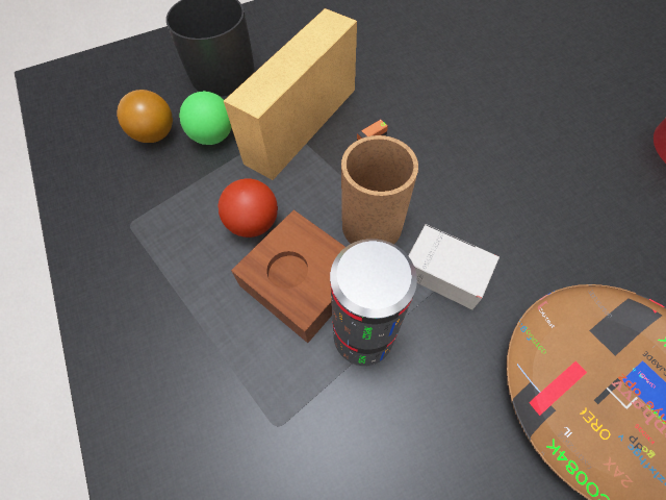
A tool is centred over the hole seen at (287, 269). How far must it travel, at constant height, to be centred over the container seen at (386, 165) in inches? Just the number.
4

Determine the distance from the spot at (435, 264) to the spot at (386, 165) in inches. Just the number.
4

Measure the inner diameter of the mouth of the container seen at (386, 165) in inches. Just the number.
2

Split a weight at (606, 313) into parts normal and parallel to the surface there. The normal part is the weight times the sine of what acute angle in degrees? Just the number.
75

